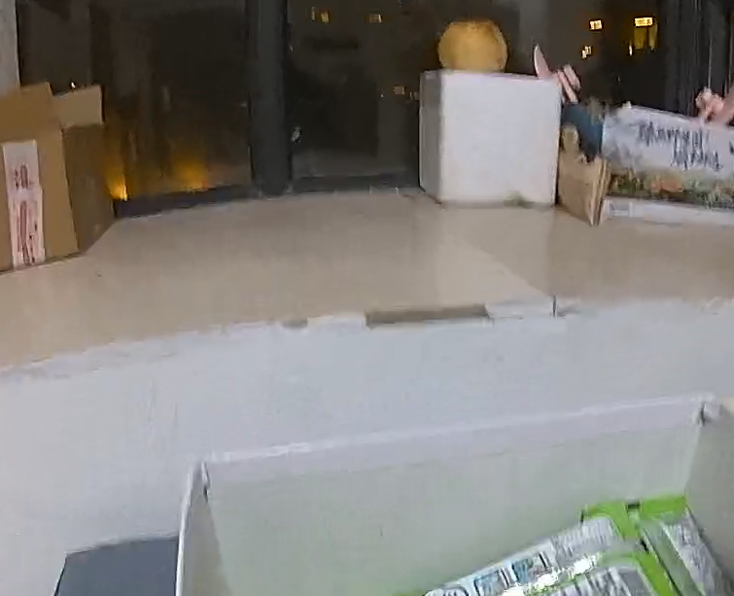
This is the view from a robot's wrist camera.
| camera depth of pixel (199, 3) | 81.4 cm |
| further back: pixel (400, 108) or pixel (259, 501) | Pixel (400, 108) |
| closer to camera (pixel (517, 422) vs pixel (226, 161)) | Pixel (517, 422) |
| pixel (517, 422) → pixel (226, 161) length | 73.7 cm |
